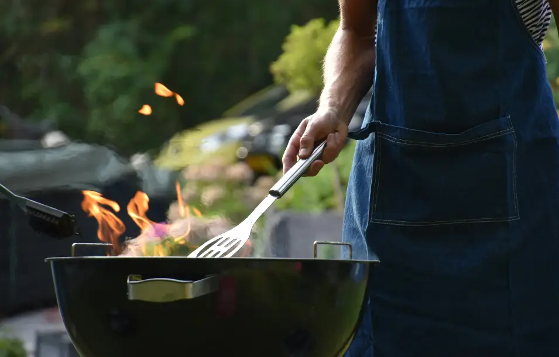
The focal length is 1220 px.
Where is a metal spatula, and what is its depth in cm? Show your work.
Position in the image: (246, 226)
Opposite edges: (208, 257), (325, 145)
Size in the image = √((325 - 208)² + (257 - 145)²) = 162 px
Real size ≈ 30.4 cm
Distance = focal length × real size / size in the image = 1220 × 30.4 / 162 = 228.9 cm
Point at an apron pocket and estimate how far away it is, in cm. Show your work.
Position in the image: (444, 175)
Opposite edges: (373, 181), (514, 170)
Size in the image = √((514 - 373)² + (181 - 170)²) = 141 px
Real size ≈ 28.6 cm
Distance = focal length × real size / size in the image = 1220 × 28.6 / 141 = 247.5 cm
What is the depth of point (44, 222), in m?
2.333
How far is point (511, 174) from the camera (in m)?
2.436
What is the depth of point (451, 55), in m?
2.482
